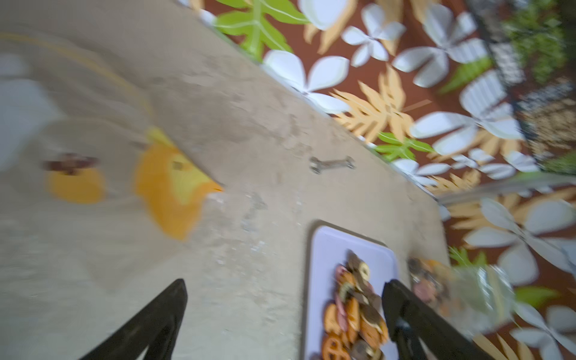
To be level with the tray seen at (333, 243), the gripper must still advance 22.4 cm.
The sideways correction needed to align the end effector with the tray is 8.7 cm to the right.
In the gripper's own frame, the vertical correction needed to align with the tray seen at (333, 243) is 18.5 cm down.
